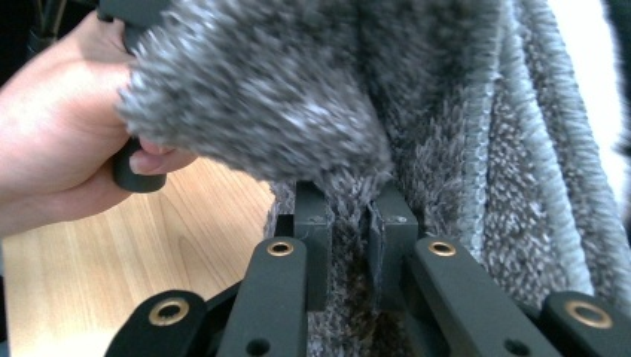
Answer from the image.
What's the camera's distance to the fuzzy grey cloth at (313, 95) in cm? No need to be exact.
8
How far from the surface at (328, 43) is the surface at (107, 162) in cm? No need to be exact.
12
Estimate depth: the surface at (328, 43). Measure in cm. No need to be exact.
8
Which is further off, the surface at (151, 155) or the surface at (91, 40)?
surface at (151, 155)
Determine the distance from the surface at (398, 307) to the fuzzy grey cloth at (313, 95). Measure in cm. No need to be exact.
5
Please report the distance between the lens and the surface at (134, 122). Measure in cm. No need to be exact.
9
Distance of the surface at (398, 307) from the lens in cm? No need to be exact.
8
